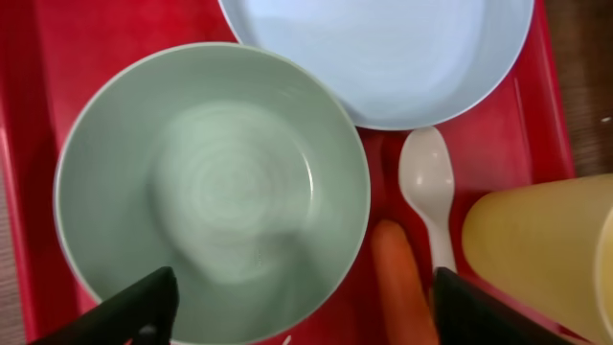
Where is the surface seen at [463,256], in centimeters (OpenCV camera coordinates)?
(9.3, 4.9, 18.5)

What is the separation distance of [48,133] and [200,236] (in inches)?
3.58

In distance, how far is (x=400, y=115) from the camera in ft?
0.573

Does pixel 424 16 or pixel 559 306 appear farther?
pixel 424 16

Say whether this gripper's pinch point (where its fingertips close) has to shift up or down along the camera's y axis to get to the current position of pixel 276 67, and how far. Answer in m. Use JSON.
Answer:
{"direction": "up", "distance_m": 0.079}

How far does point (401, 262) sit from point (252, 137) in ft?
0.339

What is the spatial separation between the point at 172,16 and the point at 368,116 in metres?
0.120

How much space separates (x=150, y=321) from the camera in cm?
8.0

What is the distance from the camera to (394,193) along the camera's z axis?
0.598 ft

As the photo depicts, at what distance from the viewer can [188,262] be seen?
0.160 metres

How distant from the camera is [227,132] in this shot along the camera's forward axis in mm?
164

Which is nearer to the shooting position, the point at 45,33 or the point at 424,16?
the point at 45,33

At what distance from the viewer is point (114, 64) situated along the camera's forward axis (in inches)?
6.36

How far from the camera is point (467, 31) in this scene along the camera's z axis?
0.195 metres

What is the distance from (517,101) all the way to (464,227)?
9.2cm

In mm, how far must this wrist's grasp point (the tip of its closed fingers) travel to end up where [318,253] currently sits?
58

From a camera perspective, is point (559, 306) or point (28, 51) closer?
point (559, 306)

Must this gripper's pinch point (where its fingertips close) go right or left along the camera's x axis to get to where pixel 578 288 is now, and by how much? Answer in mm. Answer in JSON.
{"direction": "right", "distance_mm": 97}

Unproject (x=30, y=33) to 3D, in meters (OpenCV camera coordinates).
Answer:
(-0.138, -0.070, 0.154)

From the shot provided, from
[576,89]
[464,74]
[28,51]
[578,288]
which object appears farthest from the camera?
[576,89]

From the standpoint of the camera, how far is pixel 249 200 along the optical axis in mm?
169

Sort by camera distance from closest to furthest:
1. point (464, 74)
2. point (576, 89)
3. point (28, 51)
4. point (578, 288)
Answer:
point (578, 288)
point (28, 51)
point (464, 74)
point (576, 89)

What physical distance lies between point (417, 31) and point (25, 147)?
0.715 ft

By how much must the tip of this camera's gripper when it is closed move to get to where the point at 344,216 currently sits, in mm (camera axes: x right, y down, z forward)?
(19, -14, 51)

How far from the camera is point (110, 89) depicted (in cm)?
12.1

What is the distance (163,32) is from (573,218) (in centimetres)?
20.6

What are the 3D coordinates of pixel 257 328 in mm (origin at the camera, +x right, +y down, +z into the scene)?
(-21, 64, 128)
